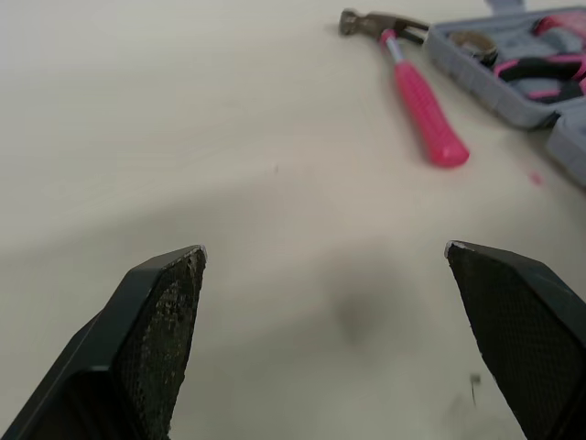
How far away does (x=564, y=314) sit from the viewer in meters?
0.06

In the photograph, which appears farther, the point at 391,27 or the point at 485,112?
the point at 391,27

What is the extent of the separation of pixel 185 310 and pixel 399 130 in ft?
0.57

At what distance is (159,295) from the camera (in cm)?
6.9

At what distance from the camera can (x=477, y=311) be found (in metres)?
0.09

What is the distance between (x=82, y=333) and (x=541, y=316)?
0.08 meters

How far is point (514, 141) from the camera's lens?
0.22 meters

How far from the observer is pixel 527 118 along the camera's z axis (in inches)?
8.80

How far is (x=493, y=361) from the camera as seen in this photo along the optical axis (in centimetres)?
8.1

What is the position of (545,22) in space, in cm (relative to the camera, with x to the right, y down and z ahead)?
(22.4, -18.0, 31.7)

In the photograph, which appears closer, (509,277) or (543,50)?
(509,277)

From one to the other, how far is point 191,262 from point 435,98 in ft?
0.65

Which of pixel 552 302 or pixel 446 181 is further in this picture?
pixel 446 181

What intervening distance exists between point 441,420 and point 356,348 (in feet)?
0.11

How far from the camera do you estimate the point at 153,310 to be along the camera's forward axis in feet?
0.22

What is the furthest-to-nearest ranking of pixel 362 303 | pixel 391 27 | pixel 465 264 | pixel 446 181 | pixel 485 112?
pixel 391 27 > pixel 485 112 > pixel 446 181 > pixel 362 303 > pixel 465 264

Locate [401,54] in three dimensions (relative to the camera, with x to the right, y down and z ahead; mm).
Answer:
(78, -124, 261)

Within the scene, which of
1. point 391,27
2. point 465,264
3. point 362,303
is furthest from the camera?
point 391,27

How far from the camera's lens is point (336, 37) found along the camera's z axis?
278 millimetres

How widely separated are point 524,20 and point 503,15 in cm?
2.3

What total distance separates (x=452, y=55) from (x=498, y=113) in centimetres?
5.7

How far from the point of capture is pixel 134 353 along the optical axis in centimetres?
5.9

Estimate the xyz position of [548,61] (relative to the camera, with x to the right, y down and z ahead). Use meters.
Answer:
(0.186, -0.118, 0.259)
